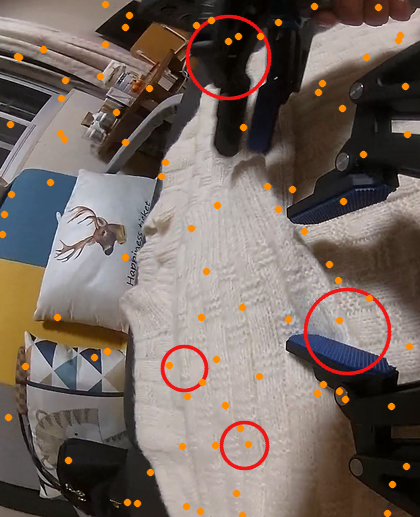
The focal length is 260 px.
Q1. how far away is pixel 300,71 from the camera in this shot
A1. 15.6 cm

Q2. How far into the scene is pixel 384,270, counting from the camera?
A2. 9.4 cm

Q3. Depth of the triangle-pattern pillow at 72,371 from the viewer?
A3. 52.9 cm

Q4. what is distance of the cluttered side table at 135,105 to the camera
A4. 95.8 cm

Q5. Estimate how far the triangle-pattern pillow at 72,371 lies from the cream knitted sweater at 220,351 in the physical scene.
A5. 56.2 cm

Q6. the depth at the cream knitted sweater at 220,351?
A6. 15.3 cm

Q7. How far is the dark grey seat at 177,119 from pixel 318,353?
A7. 43.4 cm

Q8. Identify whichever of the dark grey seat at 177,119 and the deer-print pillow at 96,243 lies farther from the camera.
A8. The deer-print pillow

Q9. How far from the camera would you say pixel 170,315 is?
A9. 20.6 cm

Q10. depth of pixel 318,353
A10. 8.5 cm

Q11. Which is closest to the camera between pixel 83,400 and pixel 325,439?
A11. Pixel 325,439

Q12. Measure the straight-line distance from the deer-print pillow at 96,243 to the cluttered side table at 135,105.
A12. 70.3 cm

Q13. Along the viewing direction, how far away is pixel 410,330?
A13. 7.7 cm

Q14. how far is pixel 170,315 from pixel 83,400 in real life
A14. 51.2 cm

